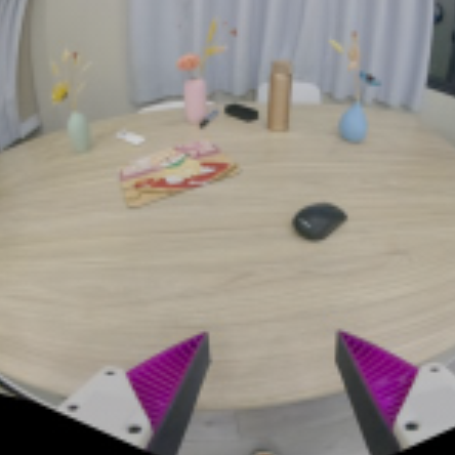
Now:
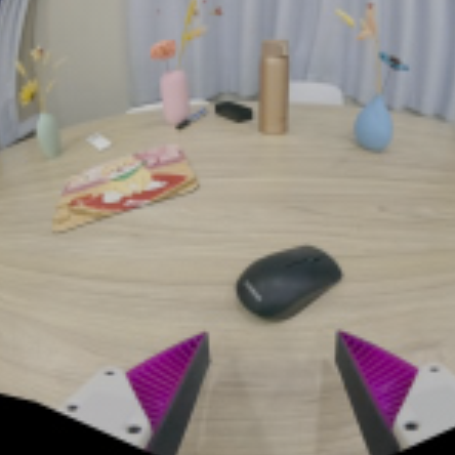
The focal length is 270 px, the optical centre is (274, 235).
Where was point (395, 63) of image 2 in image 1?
[371, 79]
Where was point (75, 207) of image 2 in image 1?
[142, 188]
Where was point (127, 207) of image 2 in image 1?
[192, 186]
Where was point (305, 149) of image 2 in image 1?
[305, 142]
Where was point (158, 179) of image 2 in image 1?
[207, 166]
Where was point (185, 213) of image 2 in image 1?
[240, 188]
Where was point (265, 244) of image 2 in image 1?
[298, 203]
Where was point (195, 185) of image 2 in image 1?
[238, 170]
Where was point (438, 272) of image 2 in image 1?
[403, 217]
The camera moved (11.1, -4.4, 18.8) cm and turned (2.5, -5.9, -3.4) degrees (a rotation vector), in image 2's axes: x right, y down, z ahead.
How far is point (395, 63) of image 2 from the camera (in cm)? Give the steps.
In image 1: (371, 79)
Lens distortion: too large to triangulate
Depth by eye ~ 40.0 cm
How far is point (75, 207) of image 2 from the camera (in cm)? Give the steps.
In image 1: (142, 188)
Lens distortion: too large to triangulate
Depth by eye ~ 35.2 cm
